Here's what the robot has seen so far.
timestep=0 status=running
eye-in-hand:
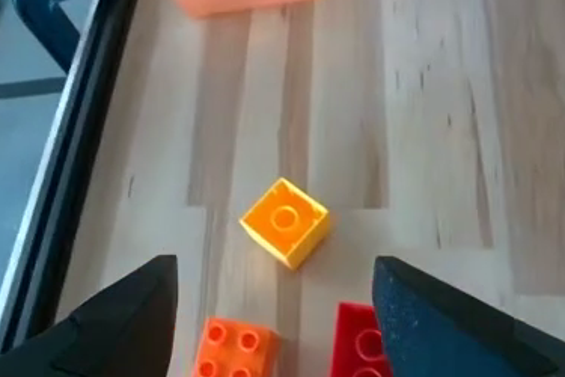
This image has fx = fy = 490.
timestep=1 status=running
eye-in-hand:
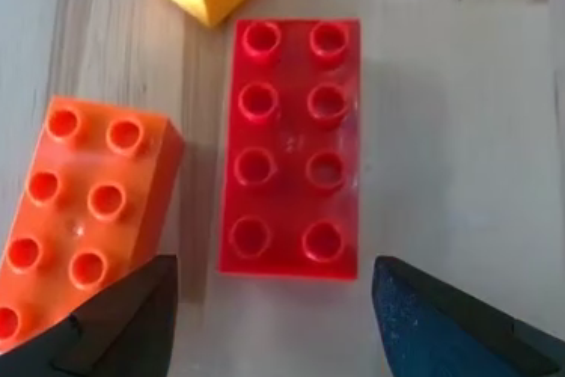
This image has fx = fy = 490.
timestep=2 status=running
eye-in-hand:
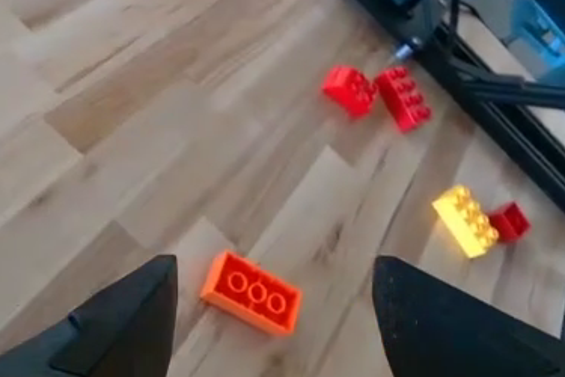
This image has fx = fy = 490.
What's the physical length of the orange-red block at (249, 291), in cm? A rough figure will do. 7
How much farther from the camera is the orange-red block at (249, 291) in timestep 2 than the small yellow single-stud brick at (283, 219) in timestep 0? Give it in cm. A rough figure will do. 8
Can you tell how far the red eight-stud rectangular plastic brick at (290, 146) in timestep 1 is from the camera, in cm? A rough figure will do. 11
